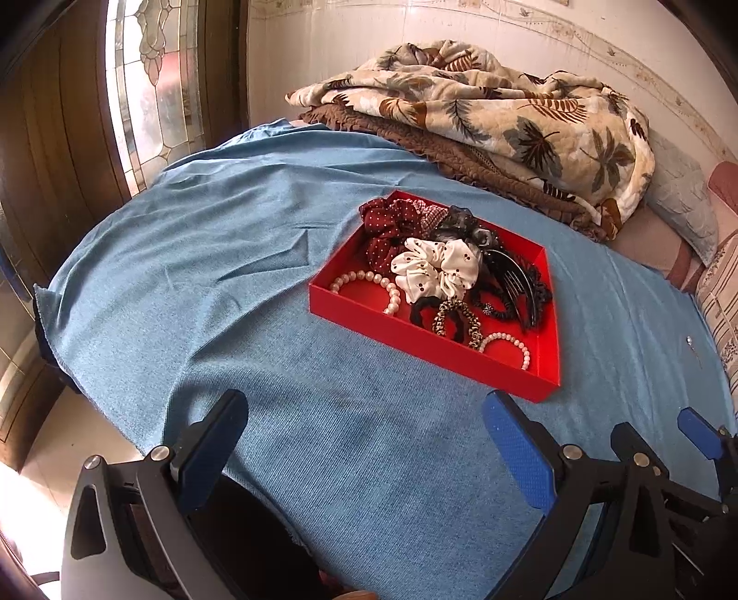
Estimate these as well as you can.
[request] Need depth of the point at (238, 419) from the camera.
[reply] Around 97 millimetres.
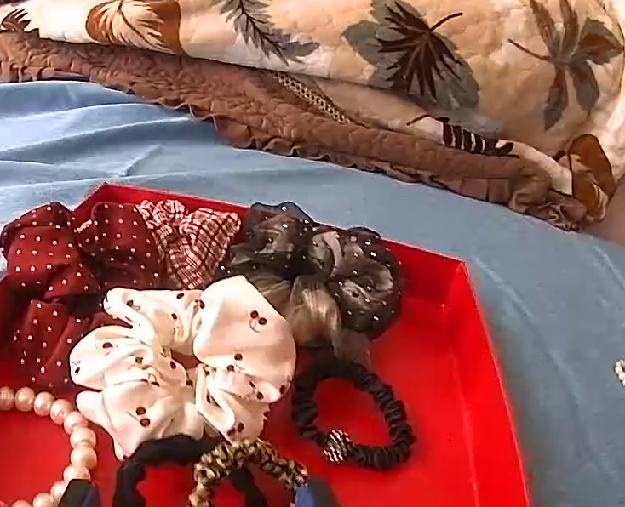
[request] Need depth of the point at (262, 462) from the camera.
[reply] Around 176 millimetres.
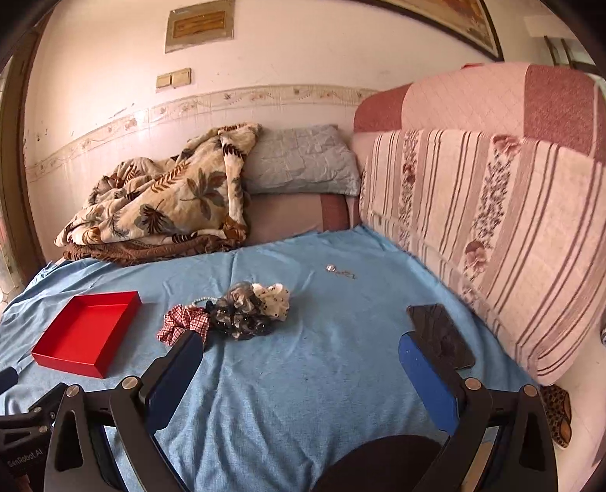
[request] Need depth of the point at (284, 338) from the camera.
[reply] Around 364 millimetres.
